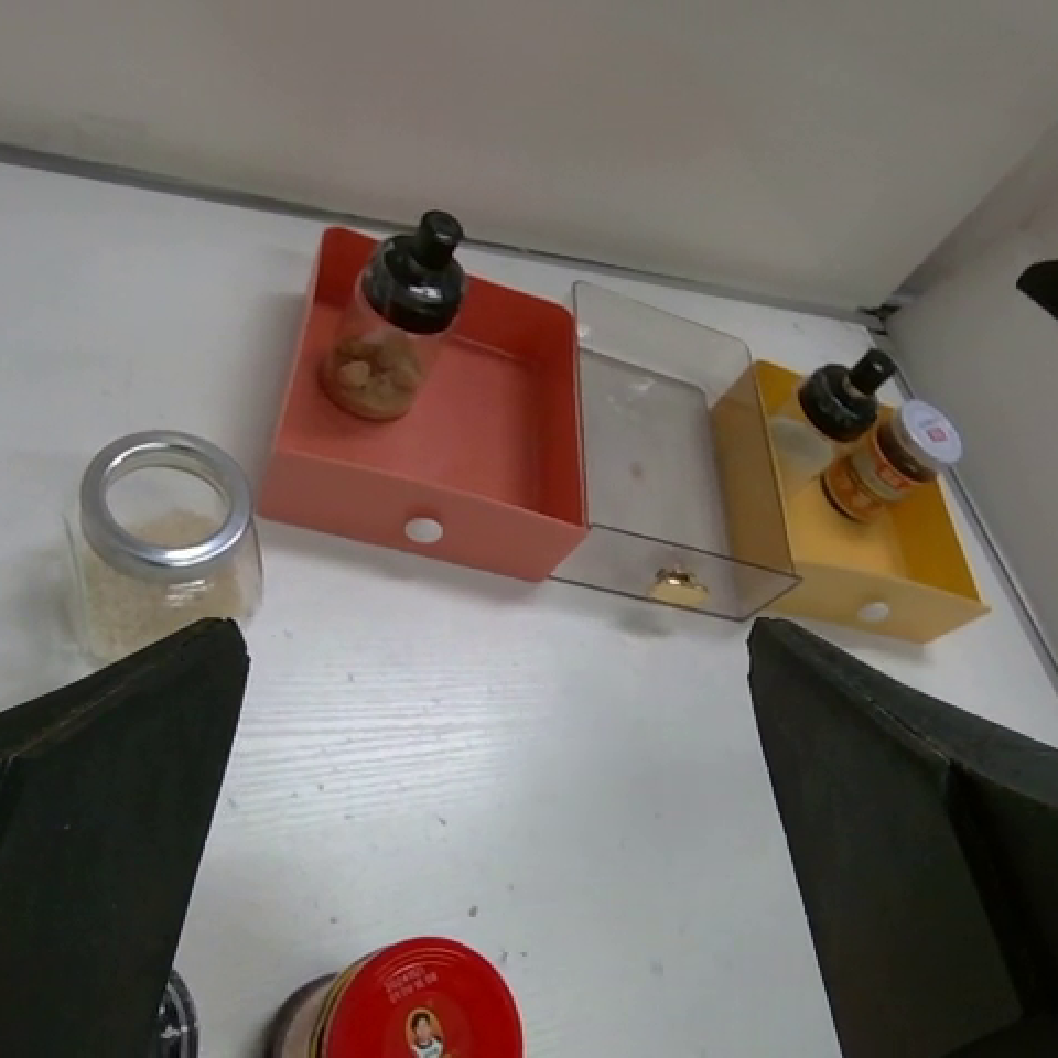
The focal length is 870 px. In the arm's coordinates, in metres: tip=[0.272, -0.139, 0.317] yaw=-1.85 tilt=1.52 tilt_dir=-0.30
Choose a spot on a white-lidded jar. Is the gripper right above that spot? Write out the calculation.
White-lidded jar: at (162, 534)
Where the gripper would land: (229, 946)
Offset right in the picture ≈ -0.068 m
Offset up in the picture ≈ 0.136 m
Picture right, in the arm's axes = (cos(yaw), sin(yaw)) = (cos(-1.85), sin(-1.85)) = (-0.276, -0.961)
Picture up, in the arm's axes = (-sin(yaw), cos(yaw)) = (0.961, -0.276)
Move = offset right × picture right + offset up × picture up = -0.068 × (-0.276, -0.961) + 0.136 × (0.961, -0.276) = (0.149, 0.028) m
Goal = tip + move = (0.272, -0.139) + (0.149, 0.028) = (0.421, -0.111) m
Length of the move = √(0.149² + 0.028²) = 0.152 m
Lined up (within 0.02 m)? 0.152 ≥ 0.02, so no
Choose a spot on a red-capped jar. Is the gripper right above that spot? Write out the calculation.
Red-capped jar: at (422, 997)
Where the gripper would land: (229, 946)
Offset right in the picture ≈ 0.047 m
Offset up in the picture ≈ -0.033 m
Picture right, in the arm's axes = (cos(yaw), sin(yaw)) = (cos(-1.85), sin(-1.85)) = (-0.276, -0.961)
Picture up, in the arm's axes = (-sin(yaw), cos(yaw)) = (0.961, -0.276)
Move = offset right × picture right + offset up × picture up = 0.047 × (-0.276, -0.961) + (-0.033) × (0.961, -0.276) = (-0.045, -0.036) m
Goal = tip + move = (0.272, -0.139) + (-0.045, -0.036) = (0.227, -0.175) m
Length of the move = √((-0.045)² + (-0.036)²) = 0.058 m
Lined up (within 0.02 m)? 0.058 ≥ 0.02, so no
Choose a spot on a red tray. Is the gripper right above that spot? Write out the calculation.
Red tray: at (481, 461)
Where the gripper would land: (229, 946)
Offset right in the picture ≈ 0.104 m
Offset up in the picture ≈ 0.305 m
Picture right, in the arm's axes = (cos(yaw), sin(yaw)) = (cos(-1.85), sin(-1.85)) = (-0.276, -0.961)
Picture up, in the arm's axes = (-sin(yaw), cos(yaw)) = (0.961, -0.276)
Move = offset right × picture right + offset up × picture up = 0.104 × (-0.276, -0.961) + 0.305 × (0.961, -0.276) = (0.264, -0.184) m
Goal = tip + move = (0.272, -0.139) + (0.264, -0.184) = (0.536, -0.323) m
Length of the move = √(0.264² + (-0.184)²) = 0.322 m
Lined up (within 0.02 m)? 0.322 ≥ 0.02, so no
